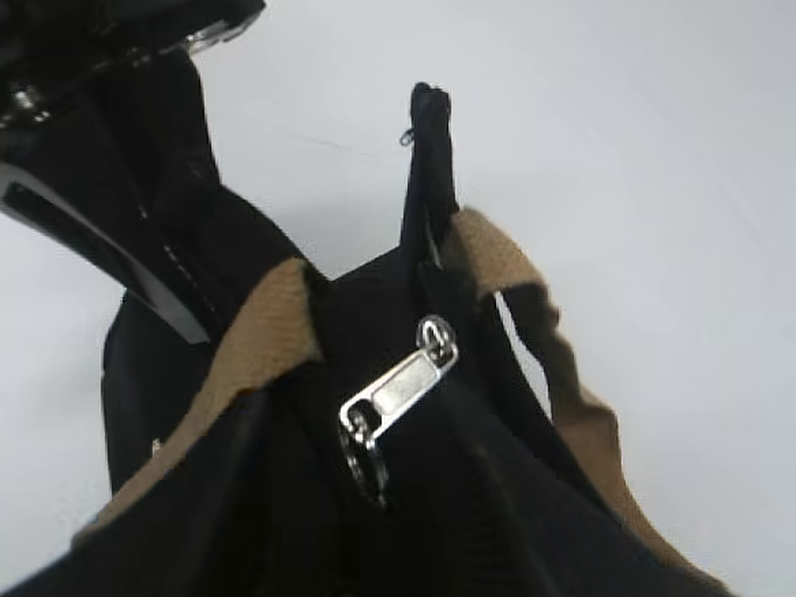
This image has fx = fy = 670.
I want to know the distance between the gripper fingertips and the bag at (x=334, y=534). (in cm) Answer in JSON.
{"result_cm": 1.9}

